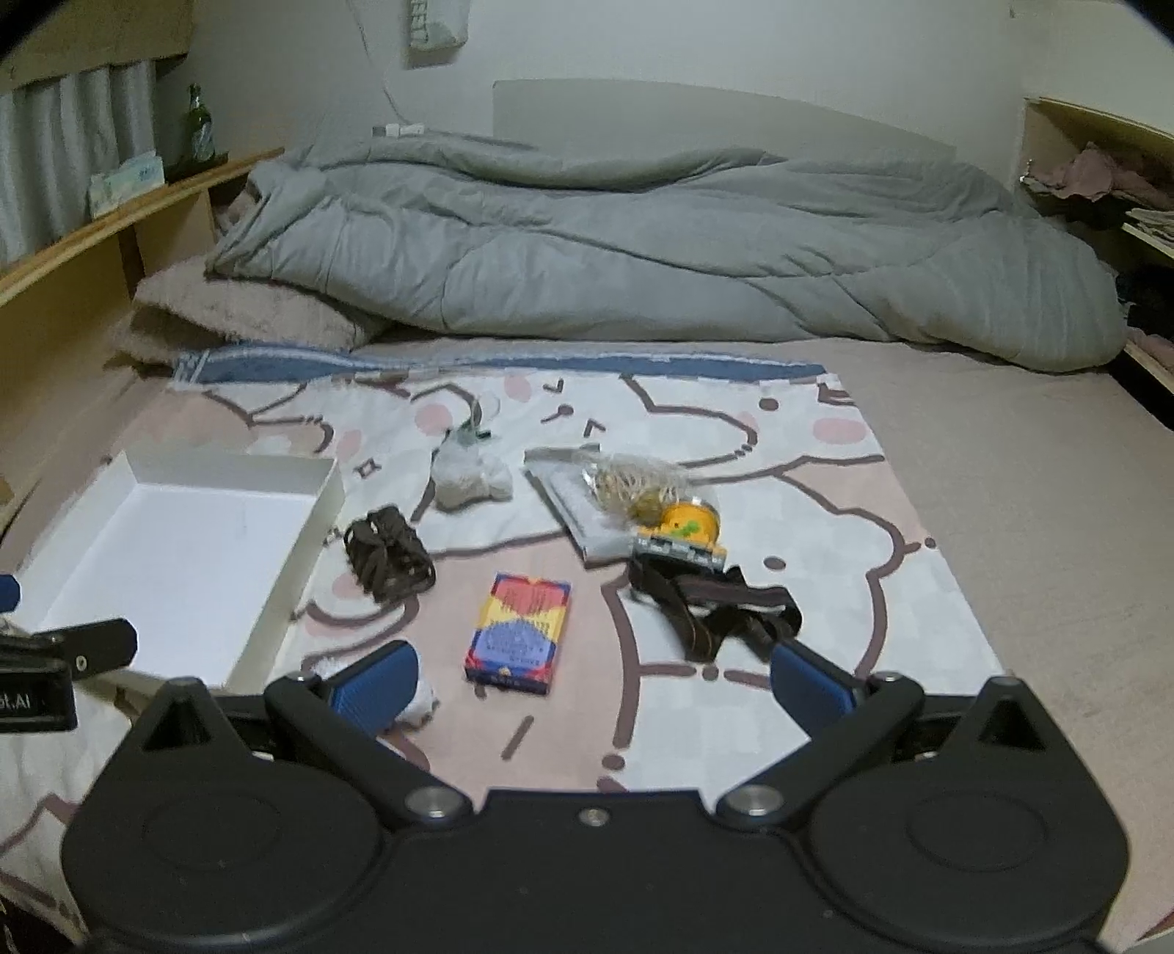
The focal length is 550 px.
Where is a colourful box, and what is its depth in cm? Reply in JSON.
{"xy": [515, 641], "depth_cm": 37.6}
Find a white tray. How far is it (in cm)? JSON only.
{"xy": [202, 544], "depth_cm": 44.5}
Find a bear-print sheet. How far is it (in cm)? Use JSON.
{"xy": [817, 514], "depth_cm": 50.4}
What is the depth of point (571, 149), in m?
1.070
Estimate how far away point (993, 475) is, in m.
0.563
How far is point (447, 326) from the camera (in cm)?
79.6
